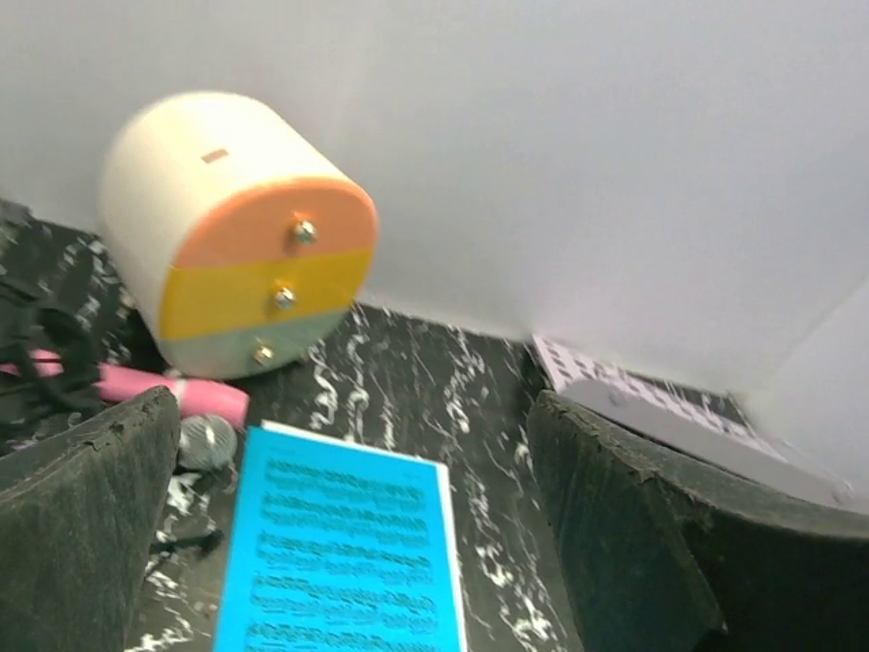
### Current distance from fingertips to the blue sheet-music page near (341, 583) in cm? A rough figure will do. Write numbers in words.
forty-one centimetres

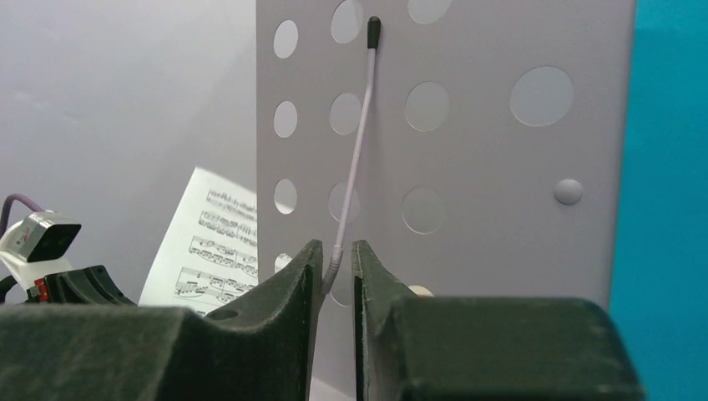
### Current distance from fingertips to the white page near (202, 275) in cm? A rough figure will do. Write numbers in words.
twenty-six centimetres

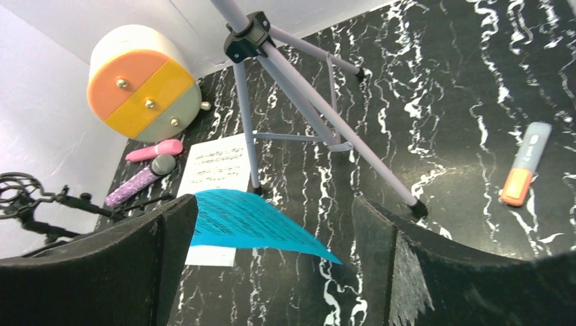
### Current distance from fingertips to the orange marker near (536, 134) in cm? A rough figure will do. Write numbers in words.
forty-one centimetres

